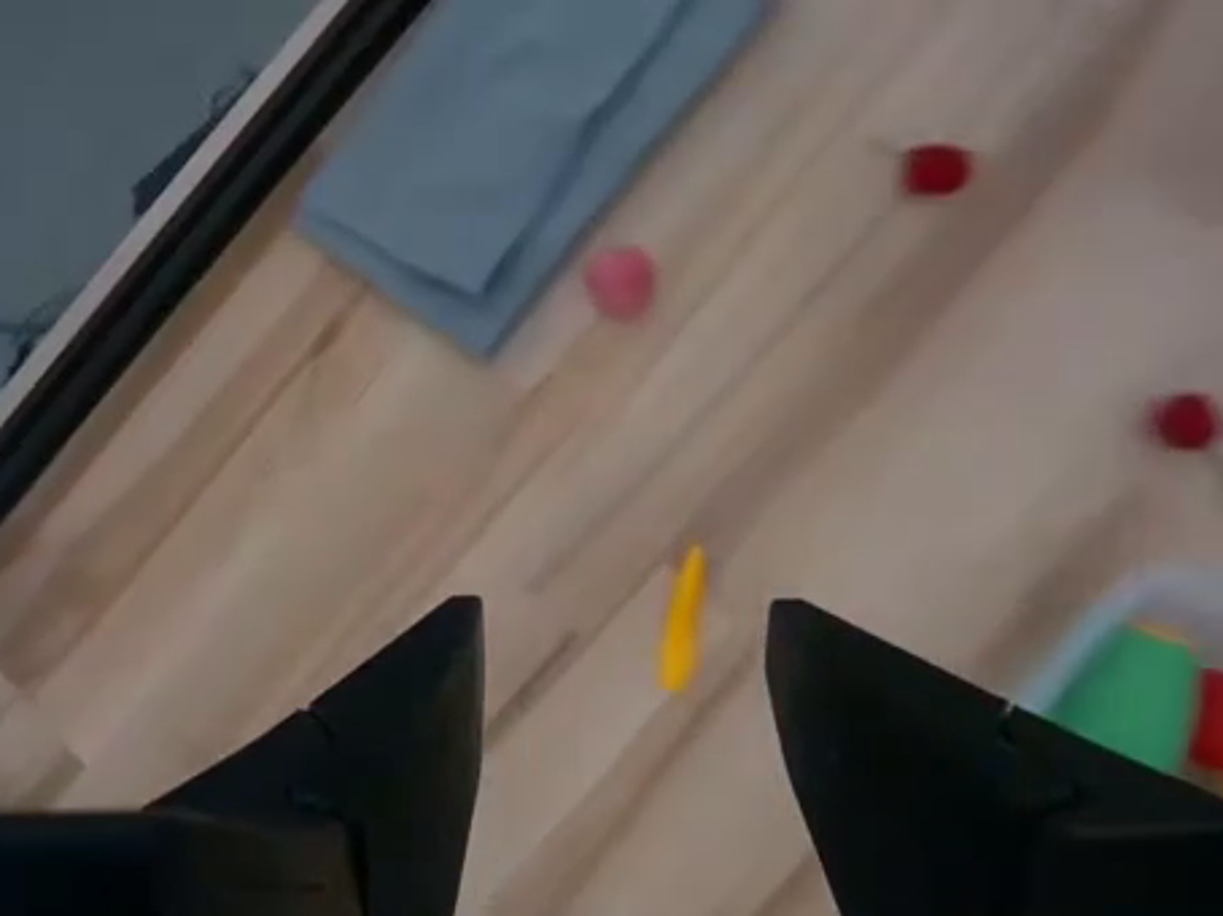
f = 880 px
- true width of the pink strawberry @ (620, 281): 3.2 centimeters
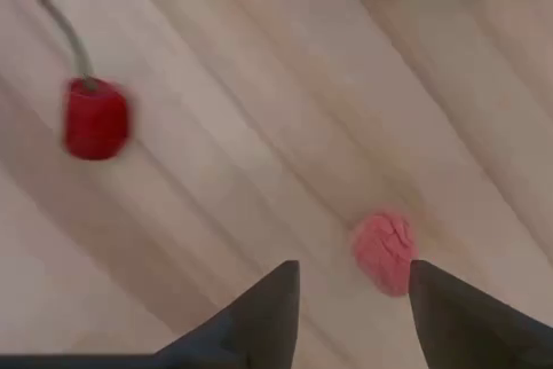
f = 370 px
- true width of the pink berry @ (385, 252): 2.4 centimeters
